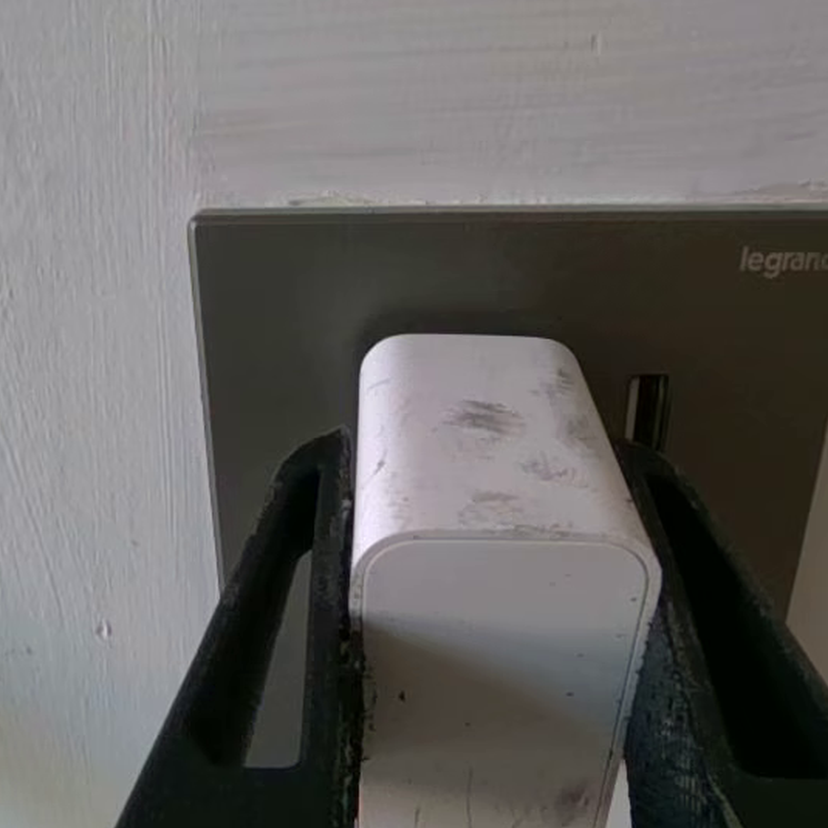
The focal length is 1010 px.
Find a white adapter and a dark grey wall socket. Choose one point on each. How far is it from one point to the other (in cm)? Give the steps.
White adapter: at (508, 579), depth ~ 9.7 cm
Dark grey wall socket: at (694, 301), depth ~ 13.9 cm
Difference in the image plane ~ 4.7 cm
Depth difference = 13.9 - 9.7 = 4.2 cm
Straight-line distance = sqrt(difference in the image plane**2 + depth difference**2) = sqrt(4.7**2 + 4.2**2) = 6.3 cm
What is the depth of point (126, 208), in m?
0.140
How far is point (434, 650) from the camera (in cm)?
10.1
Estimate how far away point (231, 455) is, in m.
0.145
